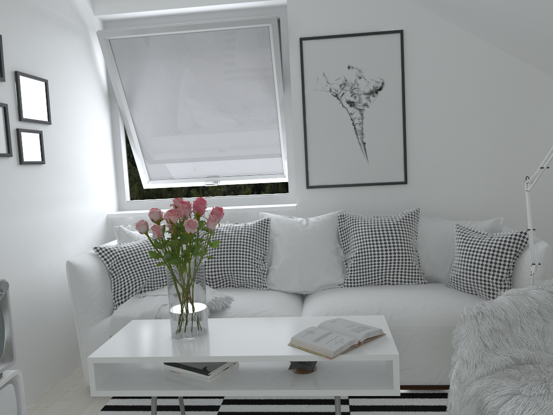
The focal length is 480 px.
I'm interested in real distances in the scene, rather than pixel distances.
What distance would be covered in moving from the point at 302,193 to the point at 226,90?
3.21 feet

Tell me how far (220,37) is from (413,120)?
149cm

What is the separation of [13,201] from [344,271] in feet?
6.32

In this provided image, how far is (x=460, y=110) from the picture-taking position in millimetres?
3348

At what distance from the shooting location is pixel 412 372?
97.2 inches

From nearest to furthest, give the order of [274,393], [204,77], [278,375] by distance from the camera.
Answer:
[274,393] → [278,375] → [204,77]

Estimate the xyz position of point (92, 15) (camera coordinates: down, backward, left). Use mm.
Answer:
(-1398, -3497, 1347)

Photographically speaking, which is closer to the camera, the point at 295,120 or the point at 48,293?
the point at 48,293

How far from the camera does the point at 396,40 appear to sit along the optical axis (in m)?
3.34

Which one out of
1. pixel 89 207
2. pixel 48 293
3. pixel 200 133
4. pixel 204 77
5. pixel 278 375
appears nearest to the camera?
pixel 278 375

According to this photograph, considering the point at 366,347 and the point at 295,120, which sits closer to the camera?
the point at 366,347

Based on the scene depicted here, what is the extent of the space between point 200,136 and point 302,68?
3.33 feet

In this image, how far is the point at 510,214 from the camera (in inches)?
133

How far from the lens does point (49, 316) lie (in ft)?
9.23

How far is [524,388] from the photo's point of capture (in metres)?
1.50

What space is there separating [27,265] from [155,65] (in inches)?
67.6

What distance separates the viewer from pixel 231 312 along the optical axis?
8.63 feet

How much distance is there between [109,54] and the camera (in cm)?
350

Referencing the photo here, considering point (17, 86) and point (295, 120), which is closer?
point (17, 86)

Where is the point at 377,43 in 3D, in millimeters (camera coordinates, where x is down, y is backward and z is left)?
(-1147, -3350, -708)

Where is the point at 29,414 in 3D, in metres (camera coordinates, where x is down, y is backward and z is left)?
(1.08, -2.50, 1.29)

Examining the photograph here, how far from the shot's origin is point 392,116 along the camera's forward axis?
339cm

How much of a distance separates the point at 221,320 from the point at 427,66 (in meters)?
2.28
